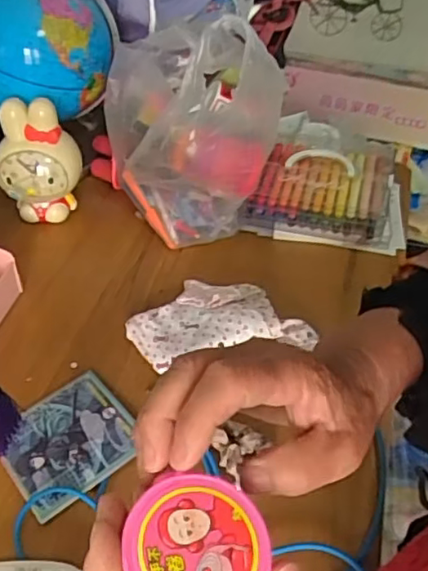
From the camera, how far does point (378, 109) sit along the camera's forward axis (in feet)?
4.029

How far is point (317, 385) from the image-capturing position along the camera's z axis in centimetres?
29.5

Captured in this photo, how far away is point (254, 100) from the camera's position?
2.650 feet

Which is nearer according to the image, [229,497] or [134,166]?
[229,497]

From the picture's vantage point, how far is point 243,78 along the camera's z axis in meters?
0.756

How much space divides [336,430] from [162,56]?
0.686 metres

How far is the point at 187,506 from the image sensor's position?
26.6cm

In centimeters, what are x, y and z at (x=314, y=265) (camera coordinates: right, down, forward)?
(14.2, -3.0, 88.5)

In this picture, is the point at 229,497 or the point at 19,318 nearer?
the point at 229,497

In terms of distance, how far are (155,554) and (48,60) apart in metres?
0.748

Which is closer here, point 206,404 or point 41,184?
point 206,404

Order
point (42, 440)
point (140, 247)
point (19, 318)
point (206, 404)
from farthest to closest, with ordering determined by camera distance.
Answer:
point (140, 247) > point (19, 318) > point (42, 440) > point (206, 404)

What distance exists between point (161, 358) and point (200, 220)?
0.814ft

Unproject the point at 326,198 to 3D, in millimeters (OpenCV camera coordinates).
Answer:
(152, -120, 847)

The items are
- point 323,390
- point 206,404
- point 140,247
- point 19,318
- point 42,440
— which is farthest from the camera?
point 140,247

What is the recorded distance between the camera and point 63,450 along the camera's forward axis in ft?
2.137

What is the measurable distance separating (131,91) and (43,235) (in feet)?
0.860

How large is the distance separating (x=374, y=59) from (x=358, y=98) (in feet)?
0.554

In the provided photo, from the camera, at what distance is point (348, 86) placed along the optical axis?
1217 mm

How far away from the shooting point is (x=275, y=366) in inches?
11.10

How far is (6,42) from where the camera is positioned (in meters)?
0.811

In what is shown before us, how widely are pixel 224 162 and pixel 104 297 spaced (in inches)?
9.59

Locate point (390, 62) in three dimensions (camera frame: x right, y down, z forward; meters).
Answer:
(0.379, -0.483, 1.341)
